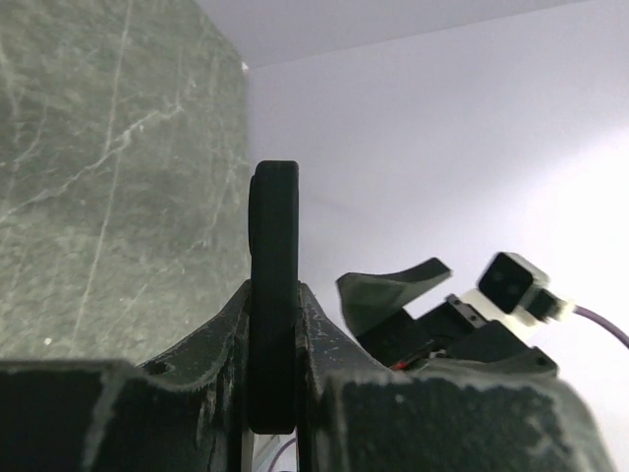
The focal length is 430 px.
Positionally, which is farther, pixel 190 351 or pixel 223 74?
pixel 223 74

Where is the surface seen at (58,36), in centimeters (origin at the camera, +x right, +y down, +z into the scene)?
(-23.9, -18.6, 38.3)

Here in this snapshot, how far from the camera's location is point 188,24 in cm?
63.6

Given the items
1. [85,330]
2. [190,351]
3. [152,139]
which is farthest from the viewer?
[152,139]

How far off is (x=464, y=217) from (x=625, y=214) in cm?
26.1

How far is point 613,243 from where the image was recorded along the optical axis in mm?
743

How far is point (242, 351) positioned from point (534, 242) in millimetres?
788

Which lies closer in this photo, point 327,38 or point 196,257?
point 196,257

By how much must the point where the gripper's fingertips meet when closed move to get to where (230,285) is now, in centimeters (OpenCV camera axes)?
(-12.8, 6.4, 55.4)

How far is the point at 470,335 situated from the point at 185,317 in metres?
0.37

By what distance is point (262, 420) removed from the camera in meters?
0.10

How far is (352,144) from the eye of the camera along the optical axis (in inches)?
33.30

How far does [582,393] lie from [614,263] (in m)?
0.23

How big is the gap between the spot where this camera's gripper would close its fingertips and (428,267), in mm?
247

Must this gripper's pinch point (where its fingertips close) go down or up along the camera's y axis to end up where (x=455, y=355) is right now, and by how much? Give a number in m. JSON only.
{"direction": "down", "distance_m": 0.072}

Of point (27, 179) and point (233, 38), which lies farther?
point (233, 38)

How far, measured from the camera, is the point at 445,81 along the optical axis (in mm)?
816

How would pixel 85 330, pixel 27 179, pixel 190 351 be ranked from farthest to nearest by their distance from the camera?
pixel 85 330 > pixel 27 179 > pixel 190 351

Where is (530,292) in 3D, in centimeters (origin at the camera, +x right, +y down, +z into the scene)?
(17.3, 4.5, 34.6)

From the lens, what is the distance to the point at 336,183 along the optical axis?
0.85m

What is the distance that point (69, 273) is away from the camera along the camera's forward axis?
0.37 metres

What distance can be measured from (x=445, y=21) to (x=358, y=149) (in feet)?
0.93

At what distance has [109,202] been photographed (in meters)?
0.43

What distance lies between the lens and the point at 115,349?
0.42m

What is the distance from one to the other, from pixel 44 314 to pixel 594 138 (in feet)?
2.82

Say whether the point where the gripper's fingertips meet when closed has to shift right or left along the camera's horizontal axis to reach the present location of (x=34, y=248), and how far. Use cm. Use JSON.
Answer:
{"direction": "left", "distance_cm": 21.8}

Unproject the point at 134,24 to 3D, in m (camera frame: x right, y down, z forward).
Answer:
(-0.218, -0.256, 0.501)
